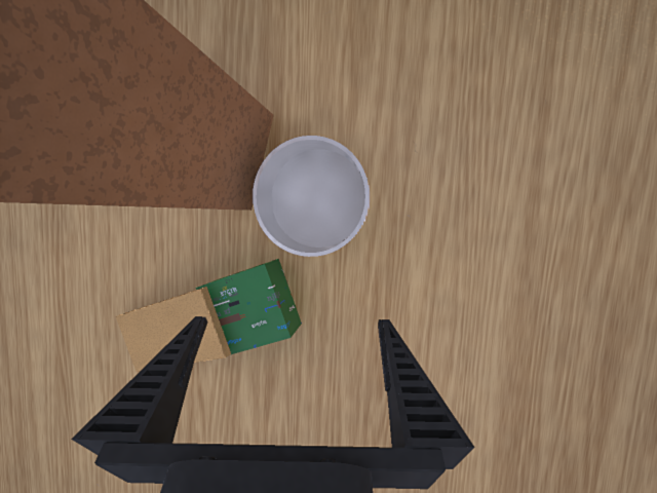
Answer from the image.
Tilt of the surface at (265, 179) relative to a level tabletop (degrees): 88 degrees
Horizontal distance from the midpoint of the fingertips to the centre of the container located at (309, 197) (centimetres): 5.8 cm
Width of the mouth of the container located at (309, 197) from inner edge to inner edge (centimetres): 7.1 cm
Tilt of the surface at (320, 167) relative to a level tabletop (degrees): 0 degrees
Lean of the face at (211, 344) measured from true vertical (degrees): 73 degrees
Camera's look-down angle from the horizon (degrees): 78 degrees
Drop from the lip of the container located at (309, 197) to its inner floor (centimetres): 2.5 cm
